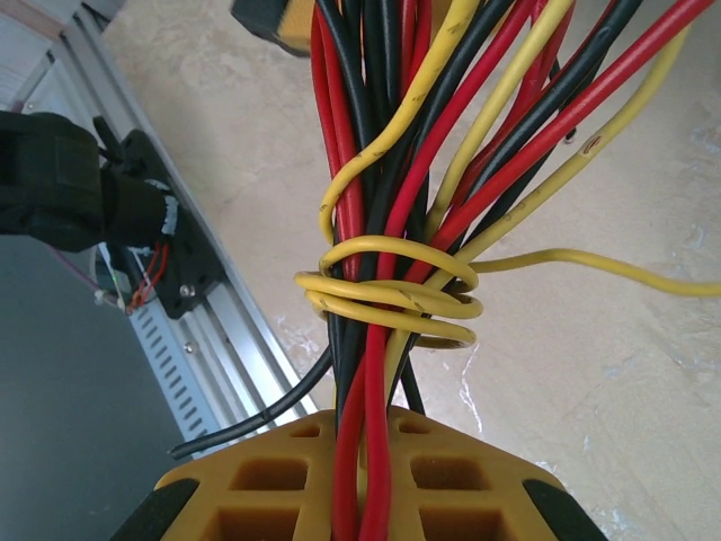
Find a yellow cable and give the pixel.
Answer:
(390, 295)

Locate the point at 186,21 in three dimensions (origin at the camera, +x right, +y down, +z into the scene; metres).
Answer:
(-0.175, -0.251, 0.449)

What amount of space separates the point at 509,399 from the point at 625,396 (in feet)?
0.212

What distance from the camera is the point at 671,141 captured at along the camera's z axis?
257mm

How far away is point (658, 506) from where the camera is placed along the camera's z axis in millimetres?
241

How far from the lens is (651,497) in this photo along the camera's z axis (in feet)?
0.797

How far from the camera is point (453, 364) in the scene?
11.70 inches

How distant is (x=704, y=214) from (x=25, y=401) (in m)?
0.648

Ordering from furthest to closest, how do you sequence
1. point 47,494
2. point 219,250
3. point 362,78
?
point 47,494 → point 219,250 → point 362,78

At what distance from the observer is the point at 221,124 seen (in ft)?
1.352

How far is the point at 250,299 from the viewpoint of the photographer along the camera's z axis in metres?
0.376

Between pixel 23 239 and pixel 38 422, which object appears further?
pixel 23 239

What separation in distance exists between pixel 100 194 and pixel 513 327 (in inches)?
12.15

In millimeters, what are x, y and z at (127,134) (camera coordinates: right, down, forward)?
(-238, -138, 456)

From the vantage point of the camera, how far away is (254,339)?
37.0 centimetres

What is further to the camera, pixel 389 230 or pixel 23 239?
pixel 23 239

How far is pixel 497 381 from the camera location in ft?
0.931

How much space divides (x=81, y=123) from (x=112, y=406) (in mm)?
319
